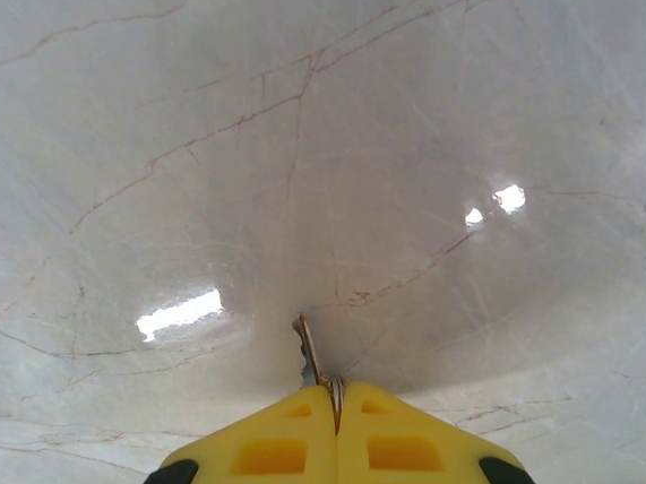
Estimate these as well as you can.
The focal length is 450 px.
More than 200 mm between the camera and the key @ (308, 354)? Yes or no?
No
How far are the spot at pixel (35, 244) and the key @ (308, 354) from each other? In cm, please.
~5.7 cm
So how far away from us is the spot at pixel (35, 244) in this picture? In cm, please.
~8.3 cm
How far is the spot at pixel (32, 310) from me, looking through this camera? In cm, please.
~9.0 cm
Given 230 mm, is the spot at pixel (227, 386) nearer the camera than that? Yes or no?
Yes
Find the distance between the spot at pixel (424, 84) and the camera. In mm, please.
~70 mm
